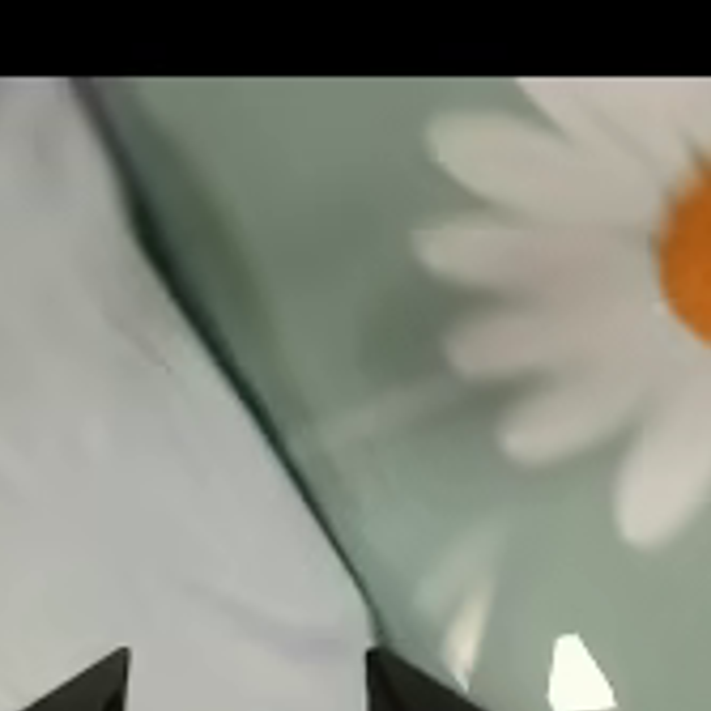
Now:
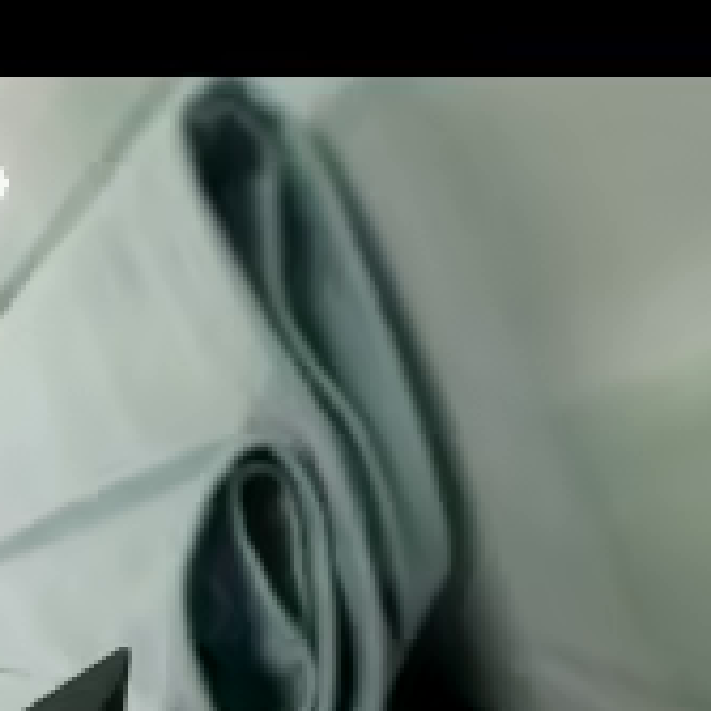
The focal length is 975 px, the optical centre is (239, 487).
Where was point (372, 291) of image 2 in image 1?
out of view
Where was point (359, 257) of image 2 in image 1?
out of view
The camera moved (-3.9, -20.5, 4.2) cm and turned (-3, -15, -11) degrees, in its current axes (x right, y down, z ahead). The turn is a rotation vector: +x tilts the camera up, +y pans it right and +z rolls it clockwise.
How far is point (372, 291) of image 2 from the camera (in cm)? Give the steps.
In image 1: out of view, so can't triangulate
Depth ≈ 14.7 cm
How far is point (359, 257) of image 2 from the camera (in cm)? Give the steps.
In image 1: out of view, so can't triangulate
Depth ≈ 14.6 cm
